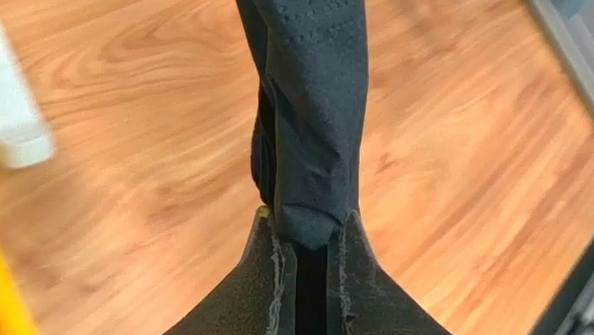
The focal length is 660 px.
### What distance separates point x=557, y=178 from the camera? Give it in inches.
approx. 26.4 inches

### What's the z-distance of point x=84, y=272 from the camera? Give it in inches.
approx. 15.2 inches

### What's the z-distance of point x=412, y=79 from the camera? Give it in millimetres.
approx. 591 millimetres

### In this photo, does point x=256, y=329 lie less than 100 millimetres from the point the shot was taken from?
yes

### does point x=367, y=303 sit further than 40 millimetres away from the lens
yes

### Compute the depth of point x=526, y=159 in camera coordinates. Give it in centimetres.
approx. 65.2 centimetres

